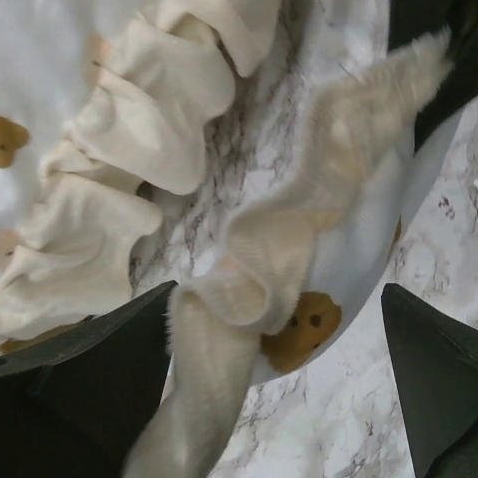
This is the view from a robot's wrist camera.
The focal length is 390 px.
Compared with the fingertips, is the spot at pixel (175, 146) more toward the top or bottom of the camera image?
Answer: Top
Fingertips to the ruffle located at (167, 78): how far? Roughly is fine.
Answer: Approx. 0.19 meters
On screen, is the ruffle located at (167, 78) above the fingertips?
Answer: Yes
